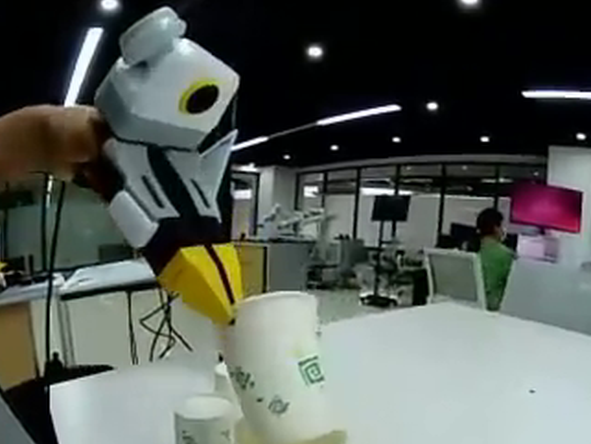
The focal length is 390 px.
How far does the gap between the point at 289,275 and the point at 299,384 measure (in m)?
5.167

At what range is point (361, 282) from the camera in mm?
5383

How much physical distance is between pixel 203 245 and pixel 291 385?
95 mm

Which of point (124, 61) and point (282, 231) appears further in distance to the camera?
point (282, 231)

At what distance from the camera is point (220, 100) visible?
244 mm

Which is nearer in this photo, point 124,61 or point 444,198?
point 124,61

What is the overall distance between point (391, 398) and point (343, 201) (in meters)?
5.589

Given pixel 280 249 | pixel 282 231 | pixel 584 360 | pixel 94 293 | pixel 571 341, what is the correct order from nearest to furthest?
1. pixel 94 293
2. pixel 584 360
3. pixel 571 341
4. pixel 280 249
5. pixel 282 231

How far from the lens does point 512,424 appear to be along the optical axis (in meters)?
0.389

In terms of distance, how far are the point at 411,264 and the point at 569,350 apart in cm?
454.2

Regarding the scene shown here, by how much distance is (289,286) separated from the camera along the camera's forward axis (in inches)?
209.36

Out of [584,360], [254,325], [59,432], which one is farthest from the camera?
[584,360]

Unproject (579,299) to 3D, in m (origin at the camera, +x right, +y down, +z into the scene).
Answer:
(0.863, 0.184, 0.945)

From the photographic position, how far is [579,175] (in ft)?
13.837

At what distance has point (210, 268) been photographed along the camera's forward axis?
215 mm

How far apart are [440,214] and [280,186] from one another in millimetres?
2442

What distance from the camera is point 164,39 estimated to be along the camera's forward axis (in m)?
0.212

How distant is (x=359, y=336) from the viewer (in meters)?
0.804

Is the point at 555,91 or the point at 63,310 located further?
the point at 555,91

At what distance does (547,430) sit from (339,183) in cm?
579.7

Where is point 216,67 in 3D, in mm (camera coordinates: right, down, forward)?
(-52, -100, 230)

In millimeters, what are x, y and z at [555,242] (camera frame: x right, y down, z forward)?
(2134, 40, 2734)

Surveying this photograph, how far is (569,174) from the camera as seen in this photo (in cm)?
431.4
